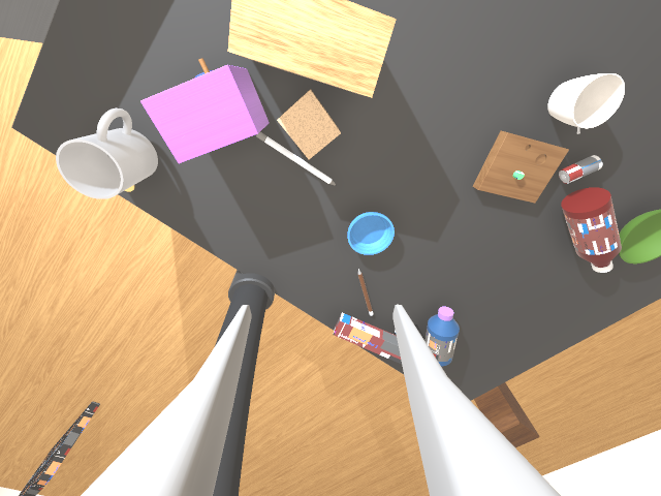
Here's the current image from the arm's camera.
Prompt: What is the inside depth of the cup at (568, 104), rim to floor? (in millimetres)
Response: 55

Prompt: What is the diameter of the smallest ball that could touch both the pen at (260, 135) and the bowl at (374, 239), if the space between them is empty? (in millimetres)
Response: 63

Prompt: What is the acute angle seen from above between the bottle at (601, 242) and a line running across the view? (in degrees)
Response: 53

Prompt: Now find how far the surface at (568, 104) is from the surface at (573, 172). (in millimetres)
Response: 127

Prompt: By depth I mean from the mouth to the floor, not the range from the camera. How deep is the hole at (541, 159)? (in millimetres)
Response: 3

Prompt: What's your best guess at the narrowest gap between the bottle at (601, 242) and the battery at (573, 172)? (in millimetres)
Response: 31

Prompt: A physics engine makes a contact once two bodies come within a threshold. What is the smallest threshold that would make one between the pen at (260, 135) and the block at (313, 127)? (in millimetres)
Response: 13

